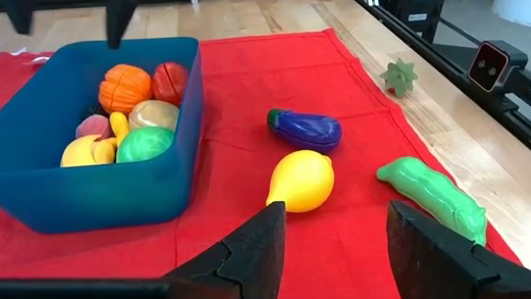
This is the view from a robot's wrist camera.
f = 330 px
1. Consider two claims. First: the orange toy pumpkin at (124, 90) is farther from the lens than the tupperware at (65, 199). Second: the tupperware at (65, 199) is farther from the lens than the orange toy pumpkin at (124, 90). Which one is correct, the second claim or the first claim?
The first claim
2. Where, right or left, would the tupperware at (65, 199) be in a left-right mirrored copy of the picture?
Right
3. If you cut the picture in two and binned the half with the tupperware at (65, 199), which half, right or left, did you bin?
Left
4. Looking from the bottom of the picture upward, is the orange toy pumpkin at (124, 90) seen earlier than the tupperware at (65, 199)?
No
